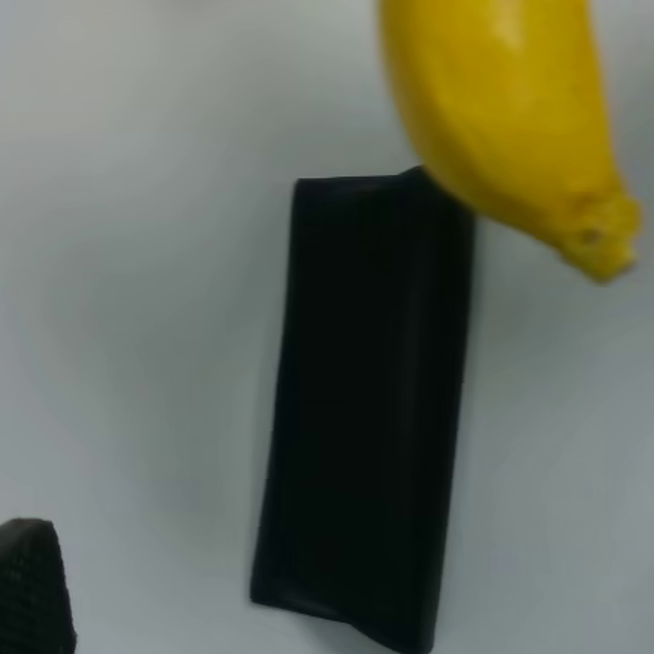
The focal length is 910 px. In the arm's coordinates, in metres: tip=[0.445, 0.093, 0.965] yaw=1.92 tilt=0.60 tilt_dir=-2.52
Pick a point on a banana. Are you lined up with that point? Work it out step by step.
Banana: at (523, 123)
Going straight down, the gripper lands at: (517, 526)
Offset right in the image ≈ 0.015 m
Offset up in the image ≈ 0.079 m
Image right, in the arm's axes = (cos(yaw), sin(yaw)) = (cos(1.92), sin(1.92)) = (-0.342, 0.940)
Image up, in the arm's axes = (-sin(yaw), cos(yaw)) = (-0.940, -0.342)
Move = offset right · image right + offset up · image up = 0.015 · (-0.342, 0.940) + 0.079 · (-0.940, -0.342) = (-0.079, -0.013) m
Goal = tip + move = (0.445, 0.093) + (-0.079, -0.013) = (0.366, 0.080) m
Distance to move = √((-0.079)² + (-0.013)²) = 0.080 m
Lined up (within 0.02 m)? 0.080 ≥ 0.02, so no
